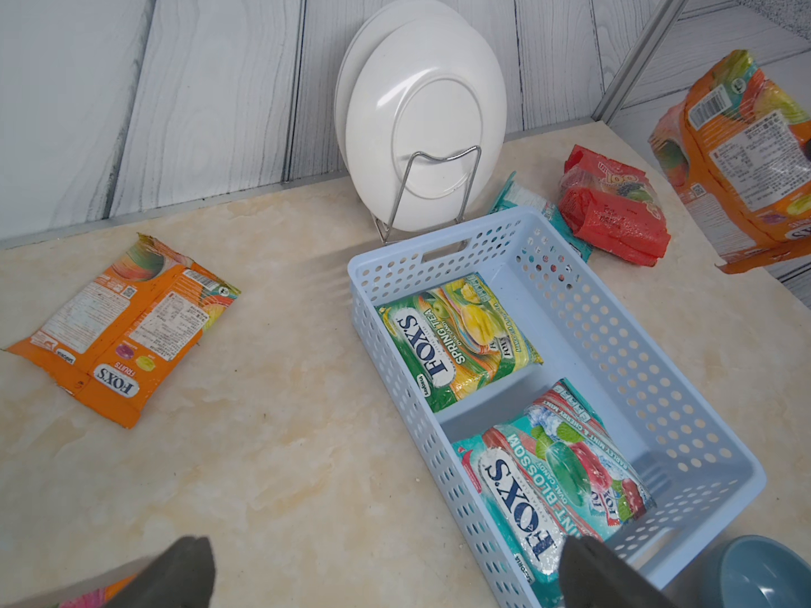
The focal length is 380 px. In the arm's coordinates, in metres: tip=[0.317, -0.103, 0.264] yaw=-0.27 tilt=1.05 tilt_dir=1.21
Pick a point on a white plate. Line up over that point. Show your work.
White plate: pixel (427, 97)
Where the gripper would land: (329, 578)
Offset right in the picture ≈ 0.065 m
Offset up in the picture ≈ 0.373 m
Picture right, in the arm's axes = (cos(yaw), sin(yaw)) = (cos(-0.27), sin(-0.27)) = (0.964, -0.267)
Picture up, in the arm's axes = (-sin(yaw), cos(yaw)) = (0.267, 0.964)
Move = offset right × picture right + offset up × picture up = 0.065 × (0.964, -0.267) + 0.373 × (0.267, 0.964) = (0.162, 0.342) m
Goal = tip + move = (0.317, -0.103) + (0.162, 0.342) = (0.479, 0.239) m
Distance to move = √(0.162² + 0.342²) = 0.378 m
Lined up already (within 0.02 m)? 0.378 ≥ 0.02, so no
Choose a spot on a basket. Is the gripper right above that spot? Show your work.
Basket: pixel (704, 475)
Where the gripper would land: (329, 578)
Offset right in the picture ≈ 0.352 m
Offset up in the picture ≈ 0.079 m
Picture right, in the arm's axes = (cos(yaw), sin(yaw)) = (cos(-0.27), sin(-0.27)) = (0.964, -0.267)
Picture up, in the arm's axes = (-sin(yaw), cos(yaw)) = (0.267, 0.964)
Move = offset right × picture right + offset up × picture up = 0.352 × (0.964, -0.267) + 0.079 × (0.267, 0.964) = (0.360, -0.018) m
Goal = tip + move = (0.317, -0.103) + (0.360, -0.018) = (0.677, -0.121) m
Distance to move = √(0.360² + (-0.018)²) = 0.360 m
Lined up (within 0.02 m)? 0.360 ≥ 0.02, so no
